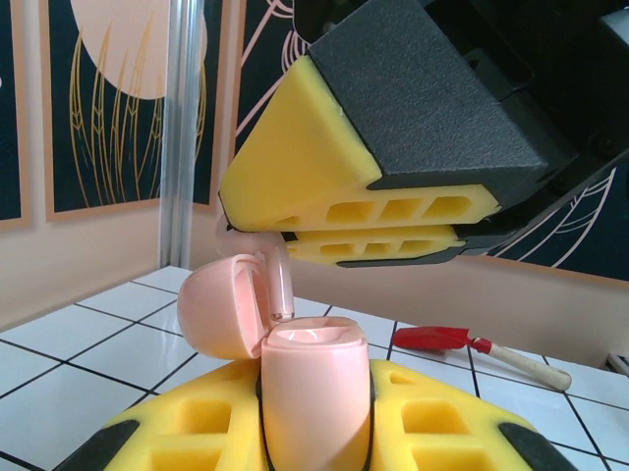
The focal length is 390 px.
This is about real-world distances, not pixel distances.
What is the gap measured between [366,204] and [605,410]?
1.604 feet

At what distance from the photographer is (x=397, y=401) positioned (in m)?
0.07

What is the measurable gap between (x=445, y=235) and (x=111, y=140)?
22.76 inches

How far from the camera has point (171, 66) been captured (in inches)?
25.49

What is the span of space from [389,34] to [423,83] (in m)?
0.01

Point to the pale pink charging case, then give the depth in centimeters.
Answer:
(314,392), 6.2 centimeters

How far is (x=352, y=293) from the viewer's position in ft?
2.14

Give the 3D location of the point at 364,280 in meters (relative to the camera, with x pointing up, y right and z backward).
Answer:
(-0.070, 0.085, -0.643)

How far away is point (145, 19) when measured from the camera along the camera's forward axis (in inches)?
22.91

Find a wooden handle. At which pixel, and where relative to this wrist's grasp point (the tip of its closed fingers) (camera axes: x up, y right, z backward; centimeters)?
(532, 366), offset (-11.8, 25.8, -36.1)

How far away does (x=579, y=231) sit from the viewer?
0.54 meters

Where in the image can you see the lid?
(221, 306)

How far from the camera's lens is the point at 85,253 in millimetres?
552

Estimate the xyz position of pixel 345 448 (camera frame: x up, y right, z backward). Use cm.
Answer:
(-3.4, 0.5, -6.1)

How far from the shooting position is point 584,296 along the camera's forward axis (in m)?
0.56

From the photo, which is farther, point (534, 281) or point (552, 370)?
point (534, 281)

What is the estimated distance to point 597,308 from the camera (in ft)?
1.81

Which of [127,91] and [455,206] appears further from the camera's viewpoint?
[127,91]

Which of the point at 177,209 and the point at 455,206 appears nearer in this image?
the point at 455,206

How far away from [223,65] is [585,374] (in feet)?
2.29
